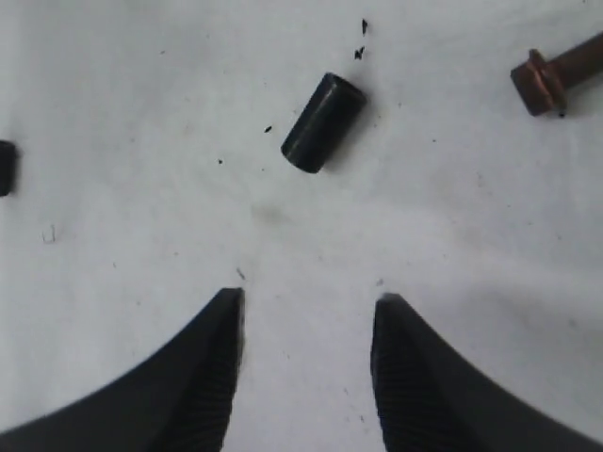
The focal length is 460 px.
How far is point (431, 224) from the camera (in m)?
0.175
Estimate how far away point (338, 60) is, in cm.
19.5
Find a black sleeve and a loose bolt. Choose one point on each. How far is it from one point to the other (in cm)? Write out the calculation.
Black sleeve: at (322, 123), depth: about 18.2 cm
Loose bolt: at (557, 71), depth: about 14.5 cm
Offset in the image plane: about 7.2 cm
Depth offset = 18.2 - 14.5 = 3.7 cm
Distance = sqrt(offset in the image plane^2 + depth offset^2) = sqrt(7.2^2 + 3.7^2) = 8.1 cm
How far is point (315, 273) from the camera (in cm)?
20.0
